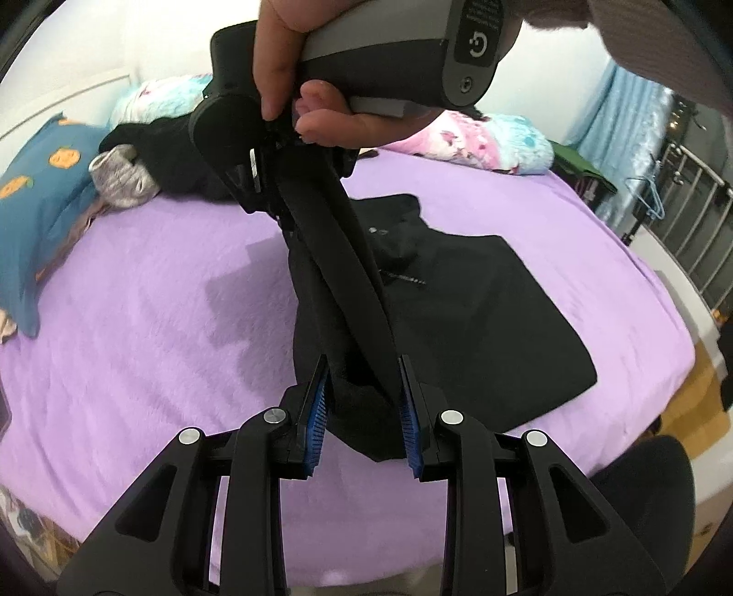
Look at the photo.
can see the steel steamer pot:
no
